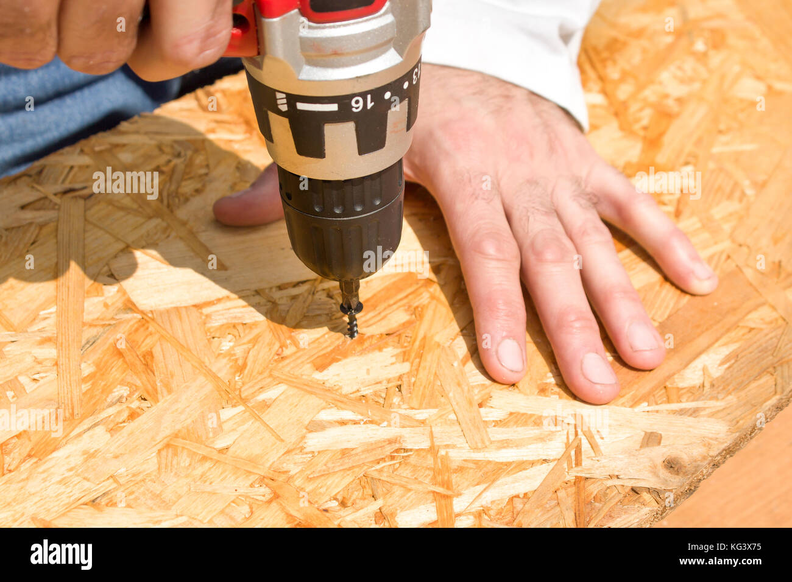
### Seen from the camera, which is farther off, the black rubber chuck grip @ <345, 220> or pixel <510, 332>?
Pixel <510, 332>

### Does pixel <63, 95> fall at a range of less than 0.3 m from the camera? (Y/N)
N

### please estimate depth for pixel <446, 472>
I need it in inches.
16.7 in

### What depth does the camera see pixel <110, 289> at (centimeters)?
48.6 cm

